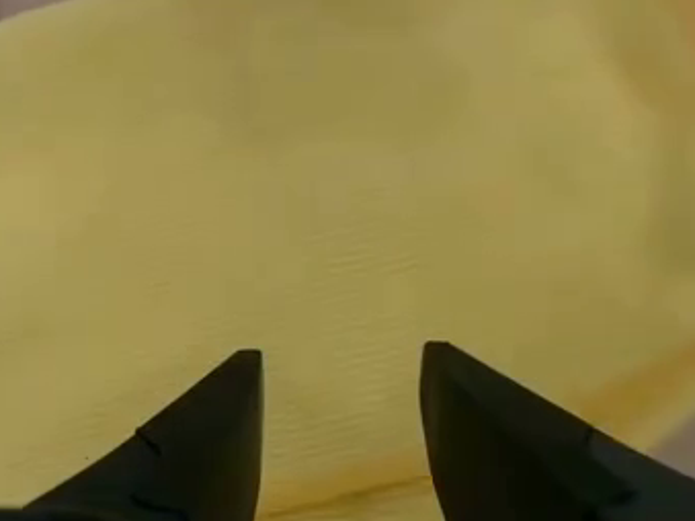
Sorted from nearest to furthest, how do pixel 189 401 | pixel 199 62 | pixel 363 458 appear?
1. pixel 189 401
2. pixel 363 458
3. pixel 199 62

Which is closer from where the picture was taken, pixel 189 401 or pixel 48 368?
pixel 189 401

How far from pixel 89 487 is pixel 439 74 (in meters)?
0.135

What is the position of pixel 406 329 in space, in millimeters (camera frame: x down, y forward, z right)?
(15, 151, 13)

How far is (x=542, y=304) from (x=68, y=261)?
11.3cm

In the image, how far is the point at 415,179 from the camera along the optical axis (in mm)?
160

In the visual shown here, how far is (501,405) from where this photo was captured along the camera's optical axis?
0.268 ft

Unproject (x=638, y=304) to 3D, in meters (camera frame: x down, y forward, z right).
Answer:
(0.010, 0.150, 0.063)

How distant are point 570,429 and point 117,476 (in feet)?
0.159

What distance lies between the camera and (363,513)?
0.466ft

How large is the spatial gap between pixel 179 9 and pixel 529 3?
91 mm

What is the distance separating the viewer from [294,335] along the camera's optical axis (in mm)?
152

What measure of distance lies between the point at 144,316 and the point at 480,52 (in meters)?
0.105

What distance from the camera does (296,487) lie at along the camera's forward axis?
0.144 m

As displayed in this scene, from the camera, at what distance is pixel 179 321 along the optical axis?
155 millimetres

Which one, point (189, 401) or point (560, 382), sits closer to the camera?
point (189, 401)

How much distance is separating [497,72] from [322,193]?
0.171 ft

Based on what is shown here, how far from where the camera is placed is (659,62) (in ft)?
0.538

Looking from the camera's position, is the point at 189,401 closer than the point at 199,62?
Yes

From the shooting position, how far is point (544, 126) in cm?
16.2

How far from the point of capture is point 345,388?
5.86 inches

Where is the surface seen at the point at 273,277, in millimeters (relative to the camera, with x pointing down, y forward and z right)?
(4, 156, -18)

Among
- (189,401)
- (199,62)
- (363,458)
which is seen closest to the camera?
(189,401)
